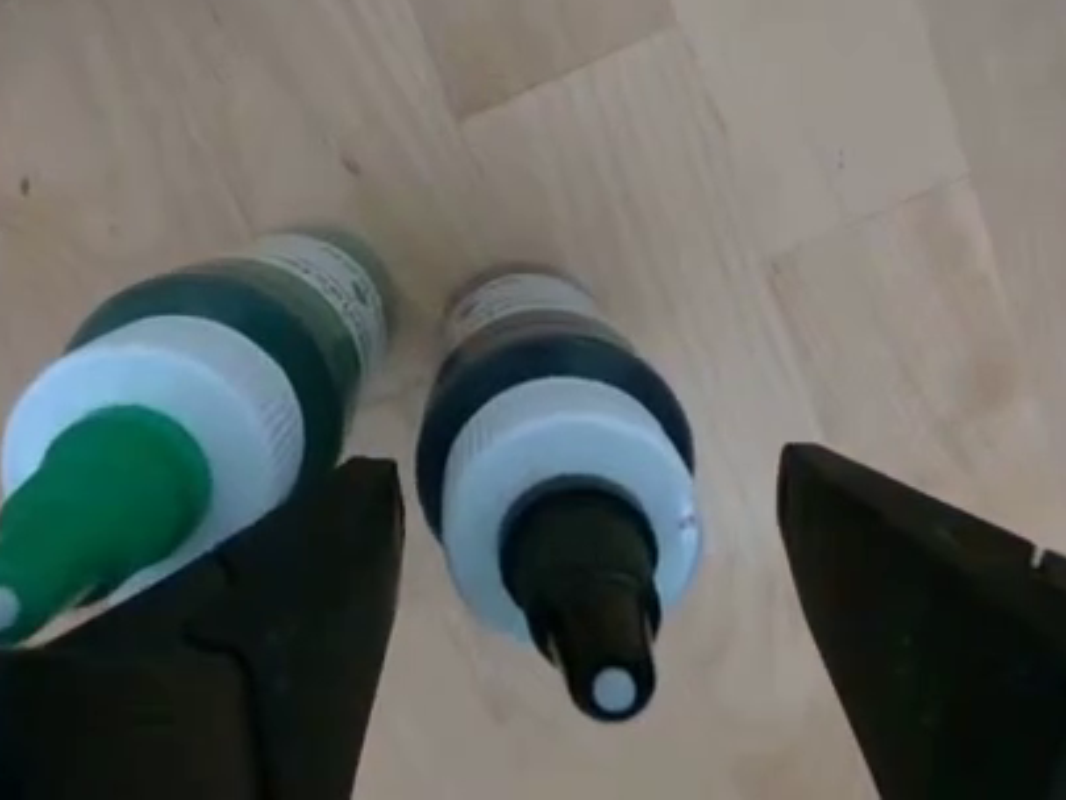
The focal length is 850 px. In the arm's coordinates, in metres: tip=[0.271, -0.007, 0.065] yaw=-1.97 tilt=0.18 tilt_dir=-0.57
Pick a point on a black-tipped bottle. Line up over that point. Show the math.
Black-tipped bottle: at (564, 480)
Where the gripper would land: (594, 474)
Offset right in the image ≈ -0.006 m
Offset up in the image ≈ 0.008 m
Image right, in the arm's axes = (cos(yaw), sin(yaw)) = (cos(-1.97), sin(-1.97)) = (-0.389, -0.921)
Image up, in the arm's axes = (-sin(yaw), cos(yaw)) = (0.921, -0.389)
Move = offset right × image right + offset up × image up = -0.006 × (-0.389, -0.921) + 0.008 × (0.921, -0.389) = (0.010, 0.002) m
New position = tip + move = (0.271, -0.007) + (0.010, 0.002) = (0.281, -0.005) m
Length of the move = √(0.010² + 0.002²) = 0.010 m
Lined up before moving (within 0.02 m)? 0.010 < 0.02, so yes
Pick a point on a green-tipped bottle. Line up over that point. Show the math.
Green-tipped bottle: at (164, 472)
Where the gripper would land: (594, 474)
Offset right in the image ≈ -0.041 m
Offset up in the image ≈ 0.013 m
Image right, in the arm's axes = (cos(yaw), sin(yaw)) = (cos(-1.97), sin(-1.97)) = (-0.389, -0.921)
Image up, in the arm's axes = (-sin(yaw), cos(yaw)) = (0.921, -0.389)
Move = offset right × image right + offset up × image up = -0.041 × (-0.389, -0.921) + 0.013 × (0.921, -0.389) = (0.028, 0.033) m
New position = tip + move = (0.271, -0.007) + (0.028, 0.033) = (0.299, 0.026) m
Length of the move = √(0.028² + 0.033²) = 0.043 m
Lined up before moving (within 0.02 m)? 0.043 ≥ 0.02, so no
